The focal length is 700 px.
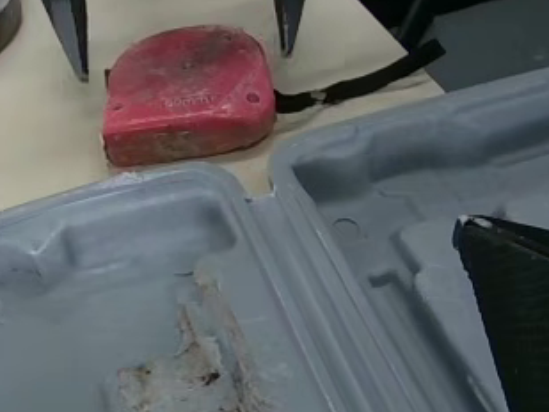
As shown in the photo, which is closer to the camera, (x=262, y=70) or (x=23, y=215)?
(x=23, y=215)

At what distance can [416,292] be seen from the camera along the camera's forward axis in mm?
174

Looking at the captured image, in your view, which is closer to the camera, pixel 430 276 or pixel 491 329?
pixel 491 329

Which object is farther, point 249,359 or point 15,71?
point 15,71

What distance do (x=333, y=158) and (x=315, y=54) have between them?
0.072 metres

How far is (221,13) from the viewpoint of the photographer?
11.20 inches

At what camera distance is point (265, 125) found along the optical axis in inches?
8.95

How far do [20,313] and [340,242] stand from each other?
0.088m

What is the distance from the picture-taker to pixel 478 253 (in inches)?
4.07

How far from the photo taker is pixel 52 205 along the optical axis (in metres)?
0.191

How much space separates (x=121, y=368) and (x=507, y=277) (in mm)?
100

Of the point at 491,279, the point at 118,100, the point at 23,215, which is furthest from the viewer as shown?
the point at 118,100

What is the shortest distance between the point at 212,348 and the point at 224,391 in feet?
0.039

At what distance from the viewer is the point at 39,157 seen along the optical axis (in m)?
0.228

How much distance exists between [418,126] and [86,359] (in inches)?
4.55

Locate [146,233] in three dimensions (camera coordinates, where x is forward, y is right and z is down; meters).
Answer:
(0.192, -0.036, 0.008)

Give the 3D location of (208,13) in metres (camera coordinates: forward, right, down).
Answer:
(0.285, -0.028, -0.080)

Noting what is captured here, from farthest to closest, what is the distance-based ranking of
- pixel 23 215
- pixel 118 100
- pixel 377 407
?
1. pixel 118 100
2. pixel 23 215
3. pixel 377 407

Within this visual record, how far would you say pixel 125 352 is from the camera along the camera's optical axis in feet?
0.552

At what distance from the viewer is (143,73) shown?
0.235 metres

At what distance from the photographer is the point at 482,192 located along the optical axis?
0.203 metres

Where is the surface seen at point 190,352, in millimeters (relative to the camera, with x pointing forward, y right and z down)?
(166, -20, 35)

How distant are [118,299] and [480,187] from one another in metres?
0.106
